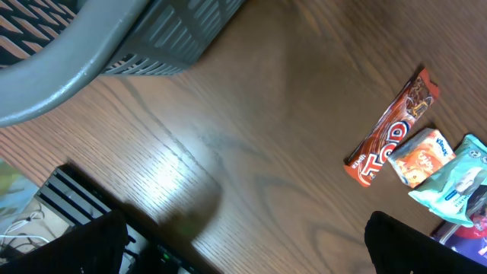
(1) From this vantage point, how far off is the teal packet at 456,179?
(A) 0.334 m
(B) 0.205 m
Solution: (A)
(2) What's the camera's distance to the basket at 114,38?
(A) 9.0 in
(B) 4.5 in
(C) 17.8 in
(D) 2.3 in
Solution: (B)
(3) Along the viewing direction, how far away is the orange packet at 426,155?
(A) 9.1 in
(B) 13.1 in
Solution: (B)
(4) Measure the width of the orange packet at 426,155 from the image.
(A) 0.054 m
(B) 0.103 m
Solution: (A)
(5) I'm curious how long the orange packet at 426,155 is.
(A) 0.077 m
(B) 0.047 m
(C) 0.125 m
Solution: (A)
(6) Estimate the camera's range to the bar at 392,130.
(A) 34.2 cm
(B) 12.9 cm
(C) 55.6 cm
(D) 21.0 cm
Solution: (A)
